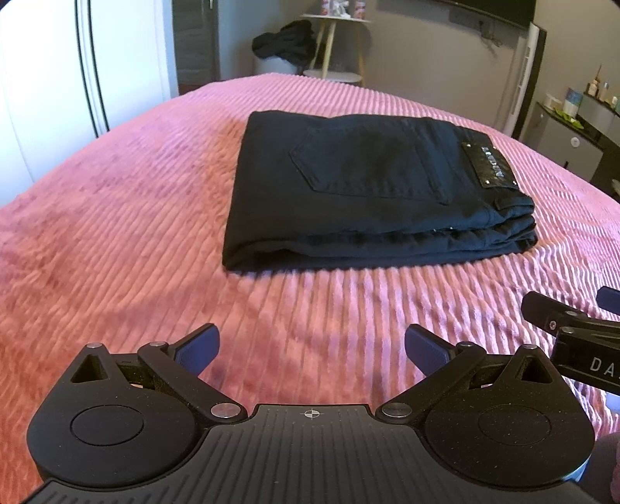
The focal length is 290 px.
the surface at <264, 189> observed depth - 28.7 cm
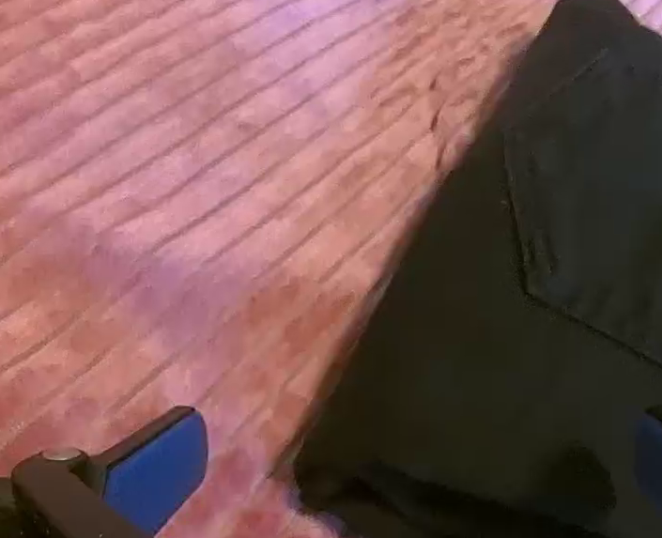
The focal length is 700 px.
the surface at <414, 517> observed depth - 18.7 cm
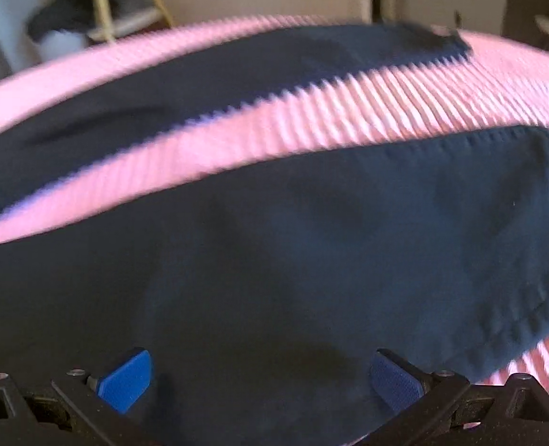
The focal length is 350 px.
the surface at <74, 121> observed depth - 38.4 cm
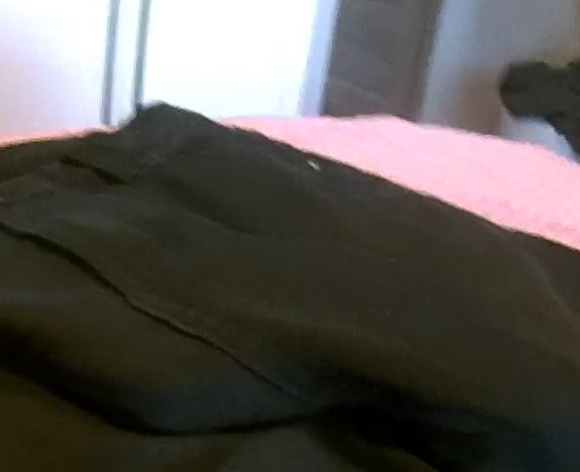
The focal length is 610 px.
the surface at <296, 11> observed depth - 151.6 cm
